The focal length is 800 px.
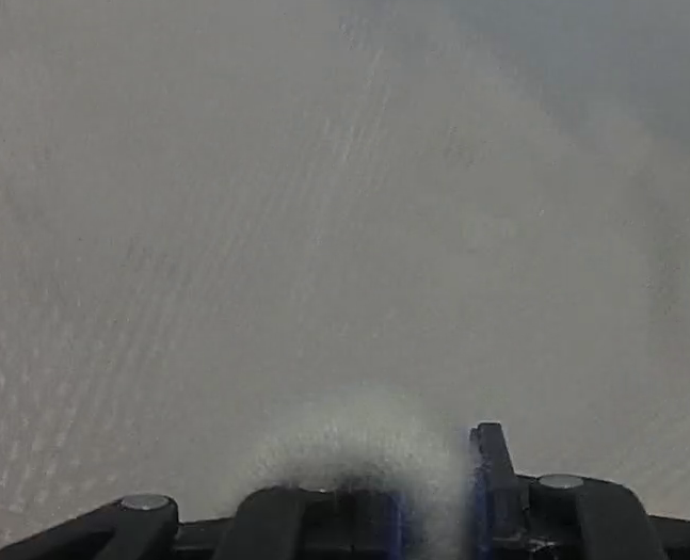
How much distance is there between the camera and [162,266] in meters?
0.21

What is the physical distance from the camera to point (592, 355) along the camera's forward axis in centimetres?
25.5

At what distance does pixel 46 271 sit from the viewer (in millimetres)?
188

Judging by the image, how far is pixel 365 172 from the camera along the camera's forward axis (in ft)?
0.90

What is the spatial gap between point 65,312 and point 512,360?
0.13m

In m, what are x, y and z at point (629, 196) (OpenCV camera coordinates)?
(0.131, -0.039, 0.350)

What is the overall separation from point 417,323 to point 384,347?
0.02 metres

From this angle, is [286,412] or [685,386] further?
[685,386]

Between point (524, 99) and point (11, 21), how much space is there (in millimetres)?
243

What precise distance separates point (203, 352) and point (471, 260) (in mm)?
107

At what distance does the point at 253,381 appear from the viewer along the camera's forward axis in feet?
0.63

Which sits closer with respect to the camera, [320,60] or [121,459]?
[121,459]

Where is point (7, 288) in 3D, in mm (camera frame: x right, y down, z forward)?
(-82, 2, 180)

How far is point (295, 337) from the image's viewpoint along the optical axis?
0.682ft

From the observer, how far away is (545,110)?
0.38 metres

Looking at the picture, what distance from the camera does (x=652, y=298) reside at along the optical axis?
0.29m

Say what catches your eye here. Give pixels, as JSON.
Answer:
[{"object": "fuzzy cream knitted garment", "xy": [357, 443]}]

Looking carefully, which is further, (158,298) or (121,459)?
(158,298)
